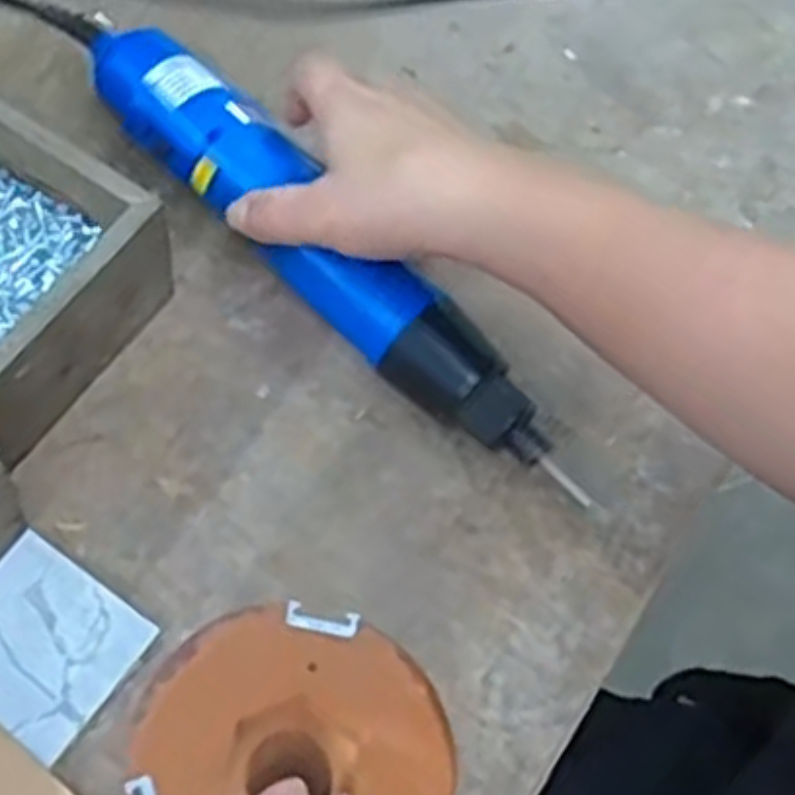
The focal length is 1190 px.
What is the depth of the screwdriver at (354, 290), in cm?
45.5
